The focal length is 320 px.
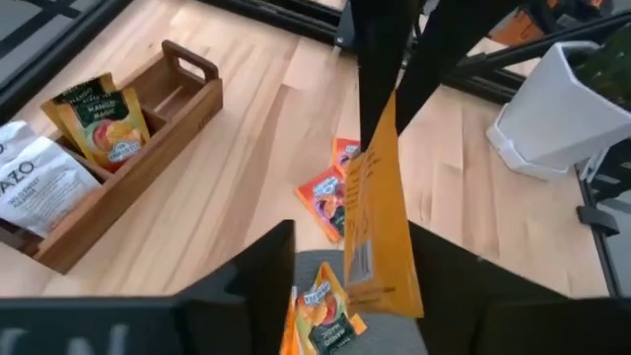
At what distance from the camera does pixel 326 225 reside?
353 millimetres

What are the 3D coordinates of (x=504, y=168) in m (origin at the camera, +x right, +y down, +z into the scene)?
(0.272, -0.018, 0.463)

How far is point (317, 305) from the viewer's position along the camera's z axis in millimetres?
302

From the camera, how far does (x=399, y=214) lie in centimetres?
9.5

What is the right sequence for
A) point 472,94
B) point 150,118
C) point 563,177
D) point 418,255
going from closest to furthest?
point 418,255
point 150,118
point 563,177
point 472,94

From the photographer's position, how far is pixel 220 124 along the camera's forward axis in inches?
15.42

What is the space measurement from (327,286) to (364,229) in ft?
0.722

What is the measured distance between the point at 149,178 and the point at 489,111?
50.8 cm

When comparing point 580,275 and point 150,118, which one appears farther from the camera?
point 580,275

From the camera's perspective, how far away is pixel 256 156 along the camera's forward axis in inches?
14.99

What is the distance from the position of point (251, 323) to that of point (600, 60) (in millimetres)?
486

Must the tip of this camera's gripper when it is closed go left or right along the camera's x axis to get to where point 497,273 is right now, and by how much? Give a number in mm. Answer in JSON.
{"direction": "right", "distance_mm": 28}

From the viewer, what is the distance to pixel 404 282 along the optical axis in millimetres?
90

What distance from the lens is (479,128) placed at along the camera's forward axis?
49.5 centimetres

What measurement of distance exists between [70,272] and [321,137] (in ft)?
0.972

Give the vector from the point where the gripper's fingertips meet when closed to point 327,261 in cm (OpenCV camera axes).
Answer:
(0.0, 6.5, 22.2)

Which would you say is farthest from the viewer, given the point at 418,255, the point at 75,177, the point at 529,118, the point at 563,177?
the point at 563,177

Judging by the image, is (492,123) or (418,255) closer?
(418,255)

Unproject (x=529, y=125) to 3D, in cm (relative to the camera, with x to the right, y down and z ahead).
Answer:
(28.4, -7.3, 42.4)

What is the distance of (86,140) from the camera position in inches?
11.55

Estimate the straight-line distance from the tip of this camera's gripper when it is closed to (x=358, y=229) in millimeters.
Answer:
9

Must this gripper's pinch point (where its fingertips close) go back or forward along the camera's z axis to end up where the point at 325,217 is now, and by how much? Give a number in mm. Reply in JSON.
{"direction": "forward", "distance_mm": 247}

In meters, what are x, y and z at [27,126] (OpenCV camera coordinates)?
(-0.239, -0.044, 0.259)

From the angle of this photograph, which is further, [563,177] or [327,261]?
[563,177]

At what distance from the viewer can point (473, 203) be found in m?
0.417

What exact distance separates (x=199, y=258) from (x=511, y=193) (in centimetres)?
40.9

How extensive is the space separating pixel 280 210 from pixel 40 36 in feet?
5.923
